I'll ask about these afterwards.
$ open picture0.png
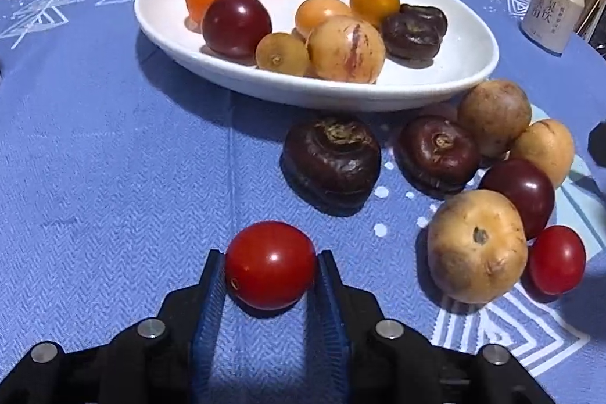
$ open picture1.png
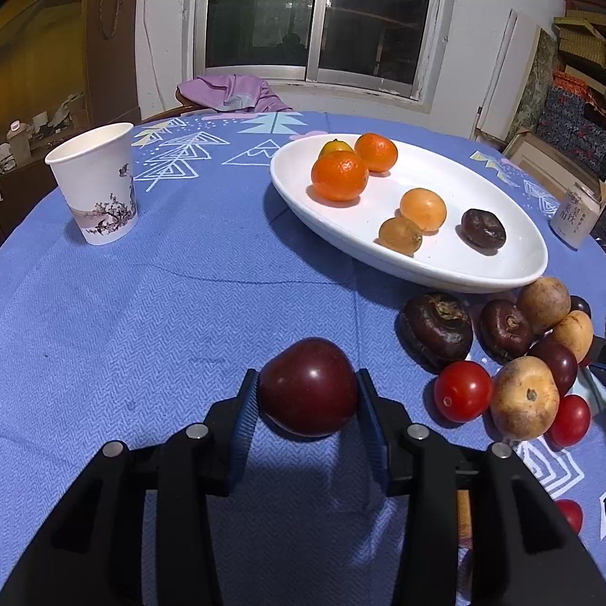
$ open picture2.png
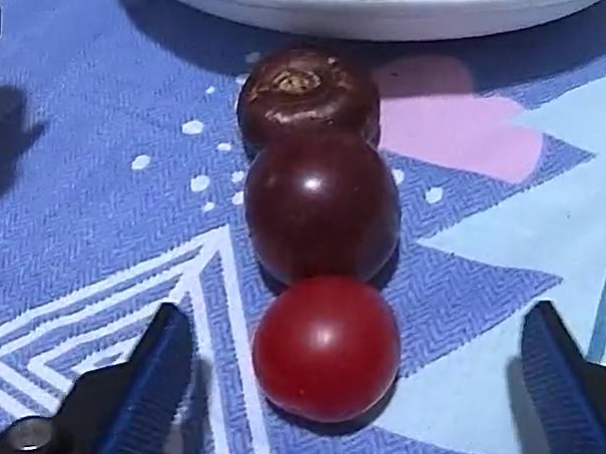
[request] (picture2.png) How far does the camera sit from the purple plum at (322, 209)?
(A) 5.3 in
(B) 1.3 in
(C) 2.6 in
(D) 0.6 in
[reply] (A)
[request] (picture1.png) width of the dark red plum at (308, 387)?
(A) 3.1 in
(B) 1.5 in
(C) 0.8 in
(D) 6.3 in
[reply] (B)
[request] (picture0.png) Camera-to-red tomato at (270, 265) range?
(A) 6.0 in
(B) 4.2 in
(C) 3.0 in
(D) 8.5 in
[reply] (B)
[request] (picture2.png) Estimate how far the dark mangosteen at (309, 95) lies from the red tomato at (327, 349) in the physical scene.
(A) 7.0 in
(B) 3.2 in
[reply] (B)
